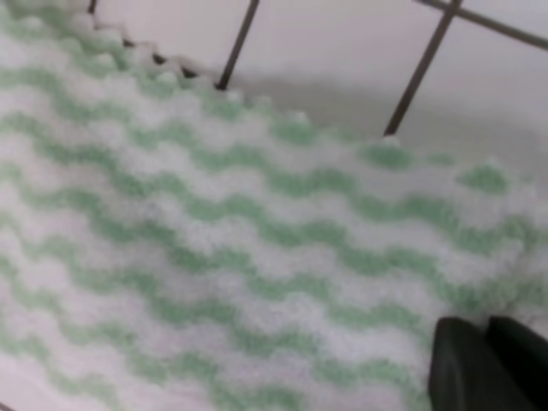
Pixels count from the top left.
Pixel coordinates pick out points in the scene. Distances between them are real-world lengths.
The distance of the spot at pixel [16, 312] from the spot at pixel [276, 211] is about 8.2 cm.
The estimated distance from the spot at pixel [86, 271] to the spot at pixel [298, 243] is 6.0 cm.
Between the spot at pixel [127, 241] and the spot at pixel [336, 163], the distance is 6.2 cm.
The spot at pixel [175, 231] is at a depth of 14.8 cm.
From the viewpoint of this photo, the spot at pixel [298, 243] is 14.3 cm away.
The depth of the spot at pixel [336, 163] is 14.3 cm.
